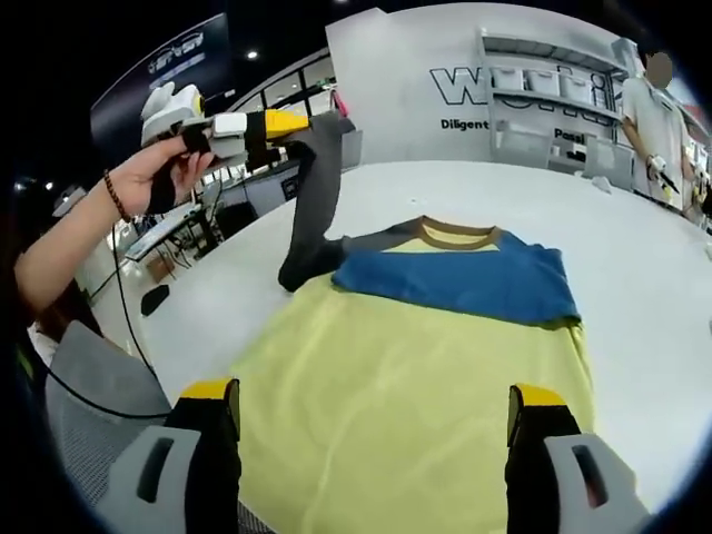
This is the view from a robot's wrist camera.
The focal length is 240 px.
Input: The point at (416, 477) is how far from the camera in centimetres? A rough figure will do.
Output: 11cm
Input: what's the real distance the point at (364, 171) to the point at (204, 346)
I need it in centimetres. A rough figure will do.
Output: 92cm
Input: I need to know which is nearer the camera, the point at (217, 248) or the point at (204, 346).
Output: The point at (204, 346)
Input: How far does the point at (353, 114) sit from the point at (217, 248) in centimetres? A rough figure will do.
Output: 256cm
Input: Work out whether the point at (289, 431) or the point at (364, 171) is the more distant one.
Output: The point at (364, 171)
